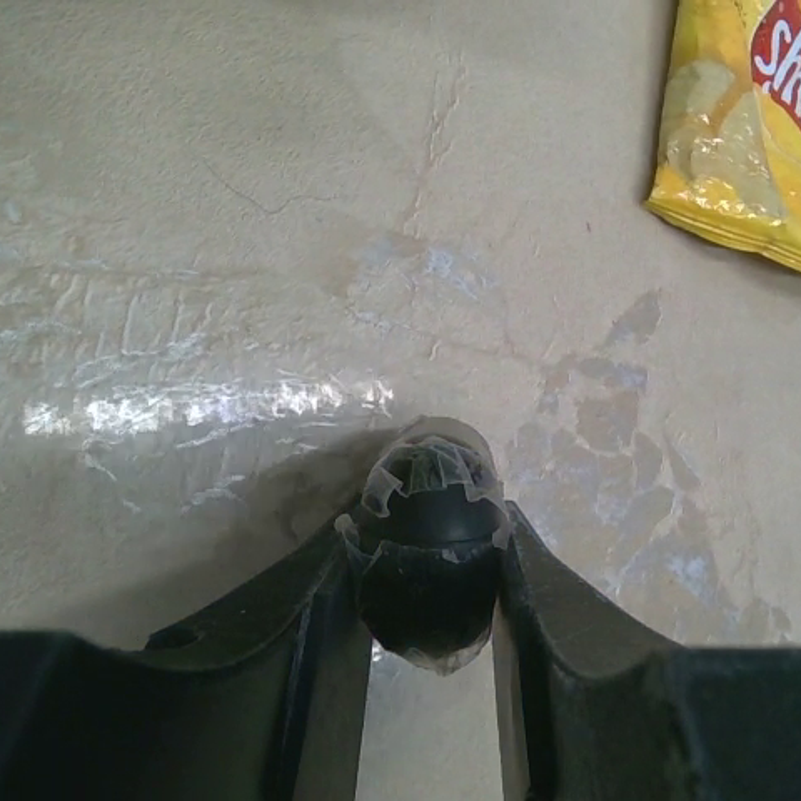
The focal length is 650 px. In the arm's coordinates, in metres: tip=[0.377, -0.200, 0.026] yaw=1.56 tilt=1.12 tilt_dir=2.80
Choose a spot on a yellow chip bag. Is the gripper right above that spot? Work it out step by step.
Yellow chip bag: at (780, 107)
Going straight down, the gripper lands at: (399, 514)
Offset right in the image ≈ 0.171 m
Offset up in the image ≈ 0.172 m
Image right, in the arm's axes = (cos(yaw), sin(yaw)) = (cos(1.56), sin(1.56)) = (0.011, 1.000)
Image up, in the arm's axes = (-sin(yaw), cos(yaw)) = (-1.000, 0.011)
Move = offset right · image right + offset up · image up = 0.171 · (0.011, 1.000) + 0.172 · (-1.000, 0.011) = (-0.170, 0.173) m
Goal = tip + move = (0.377, -0.200) + (-0.170, 0.173) = (0.207, -0.027) m
Distance to move = √((-0.170)² + 0.173²) = 0.243 m
Lined up (within 0.02 m)? 0.243 ≥ 0.02, so no
